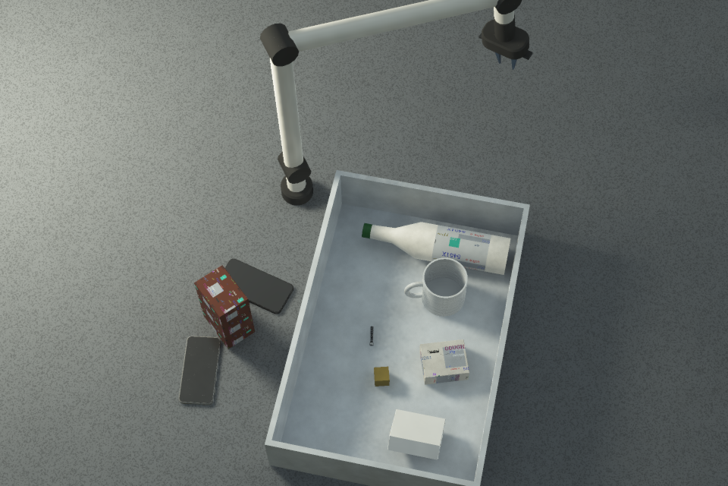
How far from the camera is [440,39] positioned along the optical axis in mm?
2929

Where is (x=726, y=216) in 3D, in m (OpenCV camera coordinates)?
(0.763, -0.055, 2.707)

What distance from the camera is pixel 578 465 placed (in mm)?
2457

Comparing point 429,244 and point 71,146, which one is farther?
point 71,146

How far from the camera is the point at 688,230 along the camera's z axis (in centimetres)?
269.3

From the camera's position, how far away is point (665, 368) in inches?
100.32

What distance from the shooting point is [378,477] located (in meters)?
2.38

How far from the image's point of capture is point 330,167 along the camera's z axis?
9.101 feet

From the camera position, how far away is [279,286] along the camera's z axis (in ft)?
8.64

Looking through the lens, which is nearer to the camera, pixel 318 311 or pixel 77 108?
pixel 318 311

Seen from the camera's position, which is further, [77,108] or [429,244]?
[77,108]

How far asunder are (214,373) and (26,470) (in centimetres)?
40.1

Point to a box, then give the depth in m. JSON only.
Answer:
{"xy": [444, 361], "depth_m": 2.518}

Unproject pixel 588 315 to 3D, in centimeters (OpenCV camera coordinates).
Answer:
(45.5, 14.7, 260.4)

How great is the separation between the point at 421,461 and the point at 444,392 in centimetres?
14.9

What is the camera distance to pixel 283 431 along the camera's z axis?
2492 millimetres

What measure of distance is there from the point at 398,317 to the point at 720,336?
648mm

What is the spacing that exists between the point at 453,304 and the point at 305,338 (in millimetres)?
302
